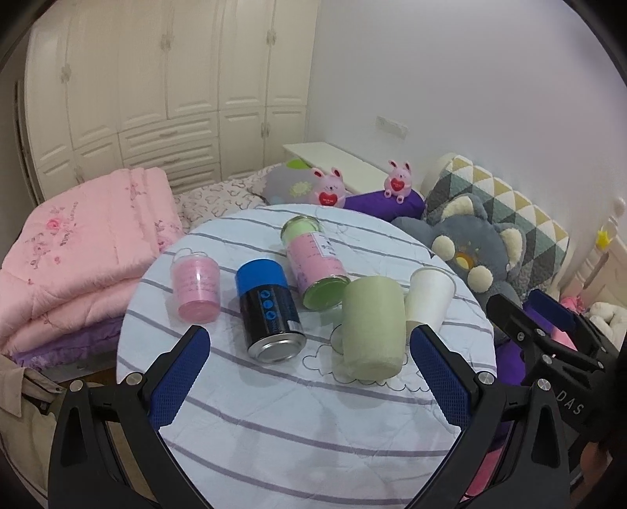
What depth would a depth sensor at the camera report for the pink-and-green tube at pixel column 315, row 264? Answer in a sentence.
The estimated depth of the pink-and-green tube at pixel column 315, row 264 from the camera is 29.7 cm.

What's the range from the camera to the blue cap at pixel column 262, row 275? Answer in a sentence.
The blue cap at pixel column 262, row 275 sits 27.4 cm from the camera.

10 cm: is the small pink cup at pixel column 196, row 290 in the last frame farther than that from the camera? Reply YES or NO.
YES

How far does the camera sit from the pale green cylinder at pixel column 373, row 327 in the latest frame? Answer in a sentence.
The image puts the pale green cylinder at pixel column 373, row 327 in the latest frame at a depth of 23.3 cm.

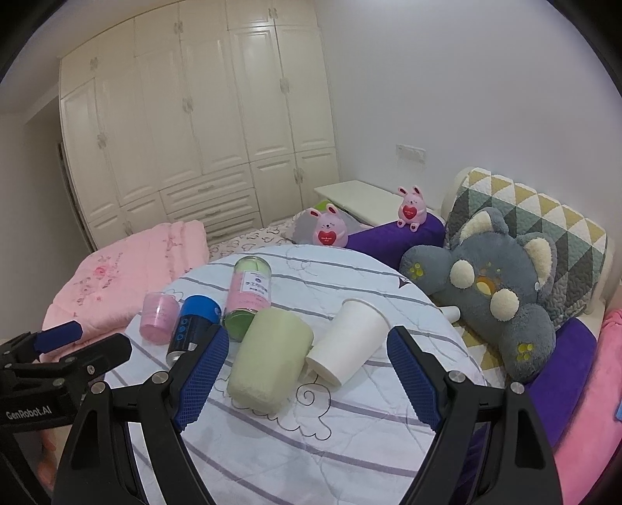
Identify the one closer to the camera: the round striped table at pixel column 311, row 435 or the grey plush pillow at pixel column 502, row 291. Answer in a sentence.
Looking at the round striped table at pixel column 311, row 435 and the grey plush pillow at pixel column 502, row 291, what sits nearer the lens is the round striped table.

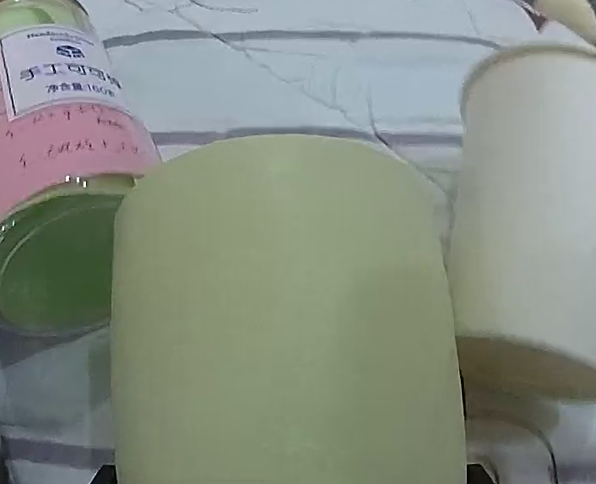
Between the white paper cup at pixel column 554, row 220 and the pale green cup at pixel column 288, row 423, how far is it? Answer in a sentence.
The real-world distance between the pale green cup at pixel column 288, row 423 and the white paper cup at pixel column 554, row 220 is approximately 8.1 cm.

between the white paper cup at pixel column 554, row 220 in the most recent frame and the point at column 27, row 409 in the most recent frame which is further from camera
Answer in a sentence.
Out of the white paper cup at pixel column 554, row 220 in the most recent frame and the point at column 27, row 409 in the most recent frame, the one further from the camera is the point at column 27, row 409 in the most recent frame.

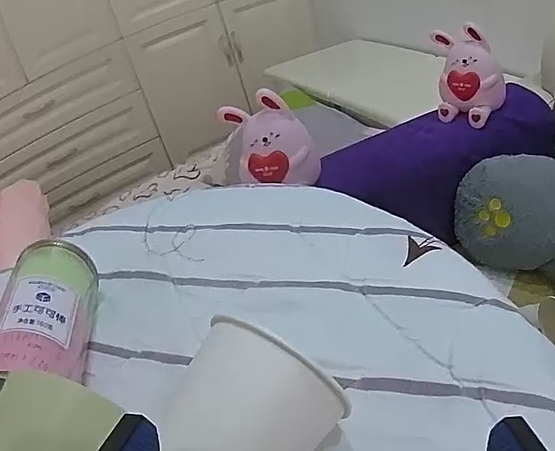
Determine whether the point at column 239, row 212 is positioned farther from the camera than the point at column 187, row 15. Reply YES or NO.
NO

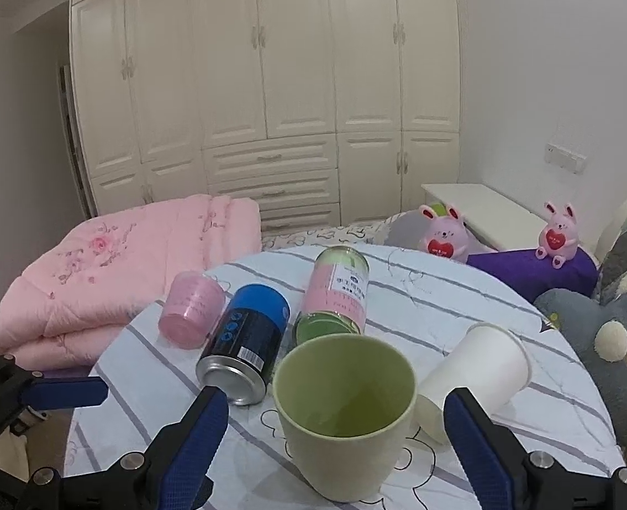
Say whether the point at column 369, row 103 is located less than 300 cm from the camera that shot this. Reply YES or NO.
YES

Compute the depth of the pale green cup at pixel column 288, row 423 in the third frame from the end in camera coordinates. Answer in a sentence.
From the lens, the pale green cup at pixel column 288, row 423 in the third frame from the end is about 7.6 cm away.

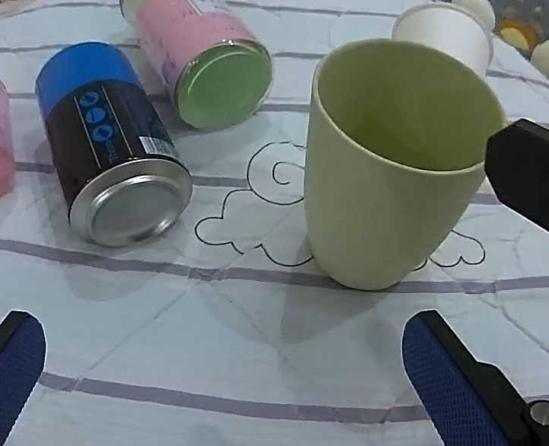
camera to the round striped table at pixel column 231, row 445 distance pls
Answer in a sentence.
The range from the camera to the round striped table at pixel column 231, row 445 is 18.6 cm.

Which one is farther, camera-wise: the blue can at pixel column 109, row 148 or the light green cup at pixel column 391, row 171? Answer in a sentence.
Of the pair the blue can at pixel column 109, row 148 and the light green cup at pixel column 391, row 171, the one farther out is the blue can.

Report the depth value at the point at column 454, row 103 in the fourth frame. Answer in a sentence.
The camera's distance to the point at column 454, row 103 in the fourth frame comes out to 76.7 cm.

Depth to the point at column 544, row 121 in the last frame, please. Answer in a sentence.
Looking through the camera, the point at column 544, row 121 in the last frame is about 30.7 cm away.

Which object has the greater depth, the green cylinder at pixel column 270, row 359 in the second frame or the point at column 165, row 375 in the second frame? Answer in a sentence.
Out of the green cylinder at pixel column 270, row 359 in the second frame and the point at column 165, row 375 in the second frame, the one further from the camera is the green cylinder at pixel column 270, row 359 in the second frame.

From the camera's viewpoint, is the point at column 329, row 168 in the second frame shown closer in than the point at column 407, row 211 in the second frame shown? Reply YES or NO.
NO

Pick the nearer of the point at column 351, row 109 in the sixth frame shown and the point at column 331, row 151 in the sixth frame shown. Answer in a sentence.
Of the two, the point at column 351, row 109 in the sixth frame shown and the point at column 331, row 151 in the sixth frame shown, the one nearest the camera is the point at column 331, row 151 in the sixth frame shown.

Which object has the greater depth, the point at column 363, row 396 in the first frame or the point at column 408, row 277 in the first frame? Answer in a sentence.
Between the point at column 408, row 277 in the first frame and the point at column 363, row 396 in the first frame, the one that lies farther from the camera is the point at column 408, row 277 in the first frame.

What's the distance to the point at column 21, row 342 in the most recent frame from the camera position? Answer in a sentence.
The camera sees the point at column 21, row 342 in the most recent frame at a depth of 9.6 cm.

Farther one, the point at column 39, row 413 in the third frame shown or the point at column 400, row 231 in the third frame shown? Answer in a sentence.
Between the point at column 39, row 413 in the third frame shown and the point at column 400, row 231 in the third frame shown, the one lying at greater depth is the point at column 39, row 413 in the third frame shown.

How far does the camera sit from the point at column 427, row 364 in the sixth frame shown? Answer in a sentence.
The point at column 427, row 364 in the sixth frame shown is at a depth of 10.2 cm.

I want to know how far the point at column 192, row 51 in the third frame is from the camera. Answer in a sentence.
Along the camera's viewing axis, the point at column 192, row 51 in the third frame is 23.4 cm out.

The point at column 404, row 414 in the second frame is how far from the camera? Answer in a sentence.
The distance between the lens and the point at column 404, row 414 in the second frame is 20.5 cm.

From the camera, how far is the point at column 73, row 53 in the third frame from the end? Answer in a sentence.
The camera's distance to the point at column 73, row 53 in the third frame from the end comes out to 173.2 cm.

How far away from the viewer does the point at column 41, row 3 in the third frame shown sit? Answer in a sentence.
Relative to the camera, the point at column 41, row 3 in the third frame shown sits at a depth of 17.4 cm.

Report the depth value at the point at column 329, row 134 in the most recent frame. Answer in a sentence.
The z-distance from the camera to the point at column 329, row 134 in the most recent frame is 16.0 cm.

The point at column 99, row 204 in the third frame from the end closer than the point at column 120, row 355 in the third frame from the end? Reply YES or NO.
NO

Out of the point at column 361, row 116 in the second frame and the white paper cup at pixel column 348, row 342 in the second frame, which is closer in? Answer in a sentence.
Of the white paper cup at pixel column 348, row 342 in the second frame and the point at column 361, row 116 in the second frame, the one nearer the lens is the white paper cup at pixel column 348, row 342 in the second frame.

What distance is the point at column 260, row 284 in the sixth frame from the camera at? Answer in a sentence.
The distance between the lens and the point at column 260, row 284 in the sixth frame is 23.3 cm.

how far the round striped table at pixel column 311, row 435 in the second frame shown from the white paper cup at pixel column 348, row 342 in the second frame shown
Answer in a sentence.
As the crow flies, the round striped table at pixel column 311, row 435 in the second frame shown to the white paper cup at pixel column 348, row 342 in the second frame shown is 11.0 cm.

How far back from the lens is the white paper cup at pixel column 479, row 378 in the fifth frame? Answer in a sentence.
The image puts the white paper cup at pixel column 479, row 378 in the fifth frame at a depth of 21.5 cm.

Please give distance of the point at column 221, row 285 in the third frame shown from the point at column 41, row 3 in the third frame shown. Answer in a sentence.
The distance from the point at column 221, row 285 in the third frame shown to the point at column 41, row 3 in the third frame shown is 16.3 cm.

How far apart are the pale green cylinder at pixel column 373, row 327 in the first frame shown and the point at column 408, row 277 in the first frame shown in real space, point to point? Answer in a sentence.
A straight line from the pale green cylinder at pixel column 373, row 327 in the first frame shown to the point at column 408, row 277 in the first frame shown would be 18.2 cm long.

